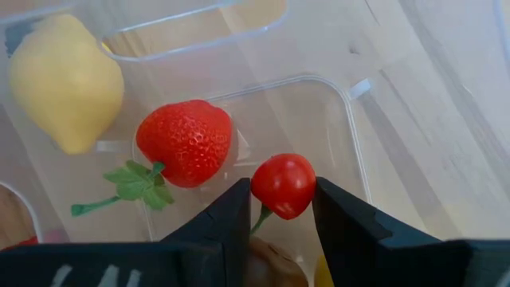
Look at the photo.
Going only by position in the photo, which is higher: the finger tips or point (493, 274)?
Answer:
In the photo, the finger tips appear higher than point (493, 274).
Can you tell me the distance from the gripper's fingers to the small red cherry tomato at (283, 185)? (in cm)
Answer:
1.4cm from the fingertips.
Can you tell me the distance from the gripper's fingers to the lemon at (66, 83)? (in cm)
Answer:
10.1cm from the fingertips.
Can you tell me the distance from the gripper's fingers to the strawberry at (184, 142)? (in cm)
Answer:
4.7cm from the fingertips.
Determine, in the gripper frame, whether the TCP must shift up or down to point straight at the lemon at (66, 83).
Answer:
Shift up.
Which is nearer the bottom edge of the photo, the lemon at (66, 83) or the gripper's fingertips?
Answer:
The gripper's fingertips are closer to the bottom edge than the lemon at (66, 83).
